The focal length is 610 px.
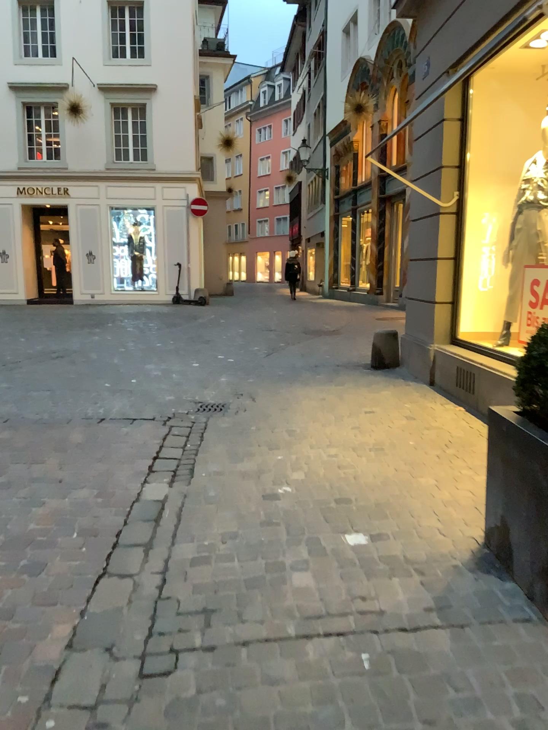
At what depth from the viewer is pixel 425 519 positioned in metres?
2.81

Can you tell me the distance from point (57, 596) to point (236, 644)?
74 centimetres

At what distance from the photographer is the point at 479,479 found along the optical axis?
3301 mm

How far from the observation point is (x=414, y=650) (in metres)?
1.89

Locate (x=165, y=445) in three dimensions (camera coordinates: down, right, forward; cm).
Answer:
(58, -71, 403)

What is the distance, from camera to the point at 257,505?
3.04 metres

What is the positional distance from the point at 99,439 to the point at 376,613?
2.58 metres

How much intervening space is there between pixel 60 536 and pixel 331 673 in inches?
56.9

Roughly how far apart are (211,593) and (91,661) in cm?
50

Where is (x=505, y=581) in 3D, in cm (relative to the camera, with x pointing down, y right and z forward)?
(84, 87, 226)

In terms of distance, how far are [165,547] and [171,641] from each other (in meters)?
0.66

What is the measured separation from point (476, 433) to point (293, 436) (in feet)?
4.08

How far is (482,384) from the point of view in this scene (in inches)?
188

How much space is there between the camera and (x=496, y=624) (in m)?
2.01

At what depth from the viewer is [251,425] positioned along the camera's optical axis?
4.45 metres

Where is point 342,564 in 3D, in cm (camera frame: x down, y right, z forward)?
(83, 28, 242)

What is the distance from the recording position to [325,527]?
2.76 metres

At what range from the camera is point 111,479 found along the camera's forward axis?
341 centimetres
